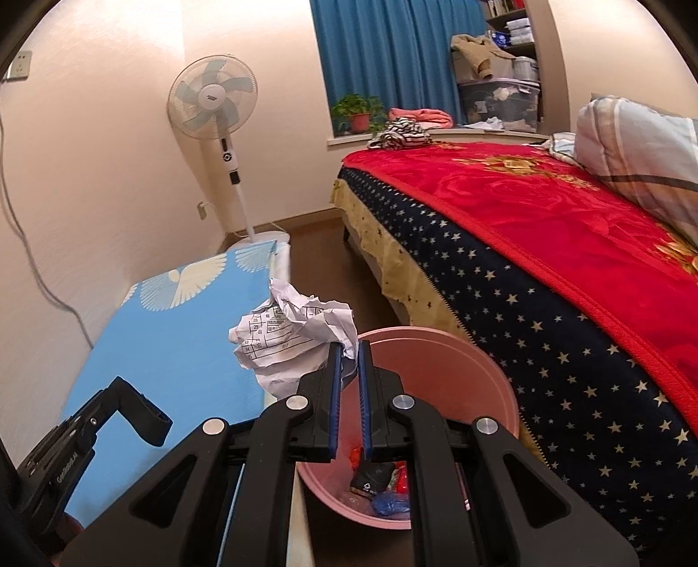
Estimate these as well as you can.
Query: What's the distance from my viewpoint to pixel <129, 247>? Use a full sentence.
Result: The estimated depth of pixel <129, 247> from the camera is 605 mm.
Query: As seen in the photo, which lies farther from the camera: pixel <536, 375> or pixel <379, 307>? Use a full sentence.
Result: Given pixel <536, 375> and pixel <379, 307>, the farther one from the lens is pixel <379, 307>.
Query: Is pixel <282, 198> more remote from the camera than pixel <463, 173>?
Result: Yep.
